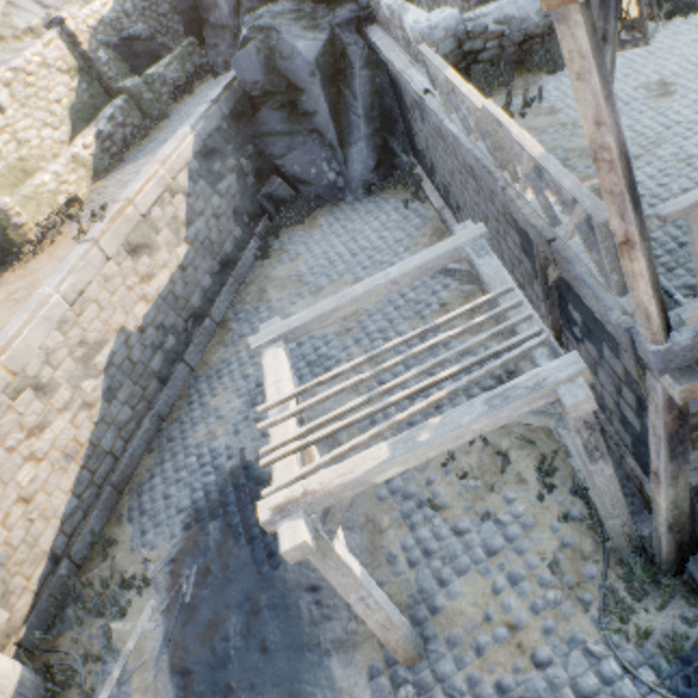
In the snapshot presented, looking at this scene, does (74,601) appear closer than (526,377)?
No

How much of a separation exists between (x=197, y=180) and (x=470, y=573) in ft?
37.8

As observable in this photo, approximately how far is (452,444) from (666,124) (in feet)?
15.3

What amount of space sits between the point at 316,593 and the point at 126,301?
7.32m

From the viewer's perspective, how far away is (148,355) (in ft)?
46.7

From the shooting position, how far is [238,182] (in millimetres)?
17853

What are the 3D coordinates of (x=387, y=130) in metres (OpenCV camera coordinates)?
(1.01, -5.54, 17.19)

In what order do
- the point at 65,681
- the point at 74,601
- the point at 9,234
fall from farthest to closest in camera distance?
the point at 9,234
the point at 74,601
the point at 65,681

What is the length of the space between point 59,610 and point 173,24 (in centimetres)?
1784

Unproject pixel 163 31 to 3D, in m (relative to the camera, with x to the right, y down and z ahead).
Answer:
(-5.71, -9.89, 21.38)

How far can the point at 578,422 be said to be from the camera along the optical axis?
20.5 ft

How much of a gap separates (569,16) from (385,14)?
11506 mm

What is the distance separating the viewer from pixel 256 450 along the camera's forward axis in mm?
12190

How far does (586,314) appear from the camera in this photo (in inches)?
294

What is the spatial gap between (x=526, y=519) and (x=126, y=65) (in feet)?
56.7

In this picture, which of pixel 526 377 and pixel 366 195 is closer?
pixel 526 377

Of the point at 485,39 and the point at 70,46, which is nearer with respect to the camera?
the point at 485,39

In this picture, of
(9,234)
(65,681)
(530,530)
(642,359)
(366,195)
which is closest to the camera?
(642,359)

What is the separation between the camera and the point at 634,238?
4782mm

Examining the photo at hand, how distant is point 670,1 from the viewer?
10.1m

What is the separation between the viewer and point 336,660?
8.60 meters

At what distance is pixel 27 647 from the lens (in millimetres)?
11046

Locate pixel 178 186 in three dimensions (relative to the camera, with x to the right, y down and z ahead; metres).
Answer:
(-3.83, -3.71, 15.78)
